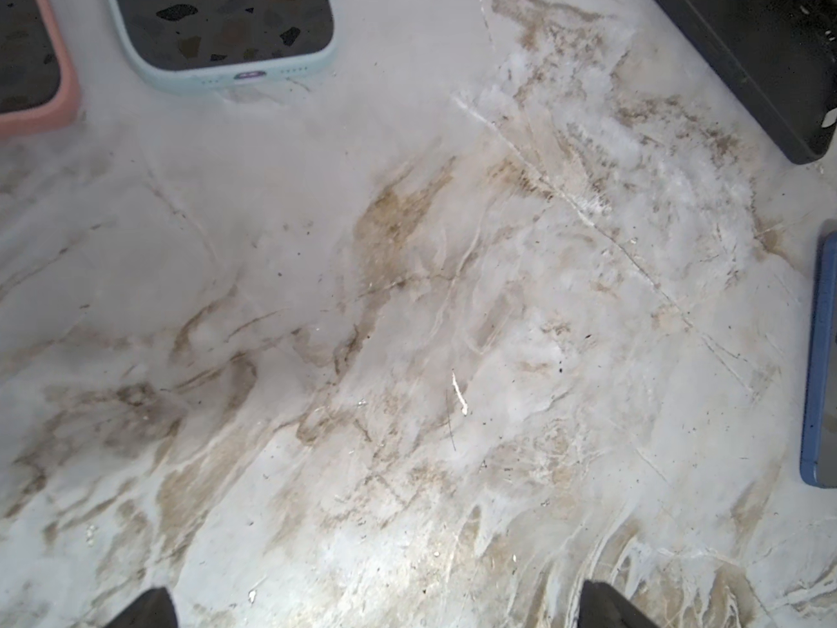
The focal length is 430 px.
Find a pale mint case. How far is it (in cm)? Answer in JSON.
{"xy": [230, 22], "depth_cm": 14.7}
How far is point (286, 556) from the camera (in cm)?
16.7
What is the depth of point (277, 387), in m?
0.165
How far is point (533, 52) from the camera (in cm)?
19.7
